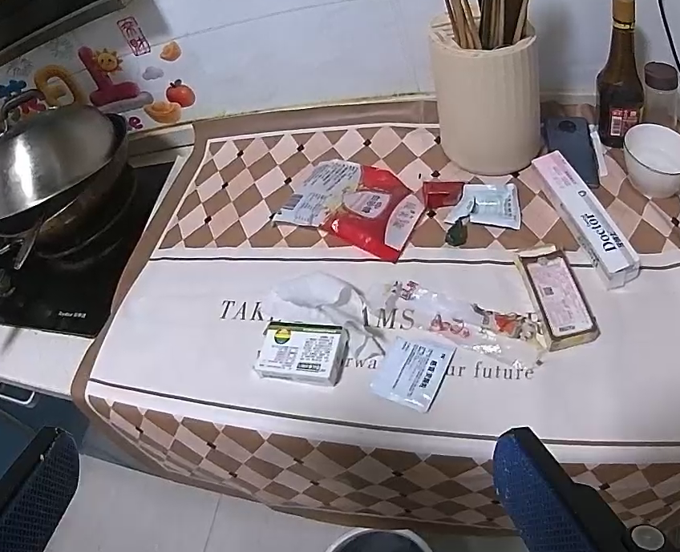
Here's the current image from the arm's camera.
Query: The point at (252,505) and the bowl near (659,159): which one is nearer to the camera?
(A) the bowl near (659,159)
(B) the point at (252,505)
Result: (A)
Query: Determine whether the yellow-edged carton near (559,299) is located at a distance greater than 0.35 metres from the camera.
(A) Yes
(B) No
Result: (A)
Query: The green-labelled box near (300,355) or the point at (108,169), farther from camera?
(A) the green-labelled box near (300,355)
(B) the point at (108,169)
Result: (B)
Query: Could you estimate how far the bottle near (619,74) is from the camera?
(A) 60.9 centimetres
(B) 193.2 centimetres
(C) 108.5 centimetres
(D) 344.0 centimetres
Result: (A)
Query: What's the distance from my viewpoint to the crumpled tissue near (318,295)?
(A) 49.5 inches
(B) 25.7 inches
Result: (B)
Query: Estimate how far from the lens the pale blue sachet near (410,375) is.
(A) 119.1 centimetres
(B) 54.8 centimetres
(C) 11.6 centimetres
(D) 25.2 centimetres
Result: (B)
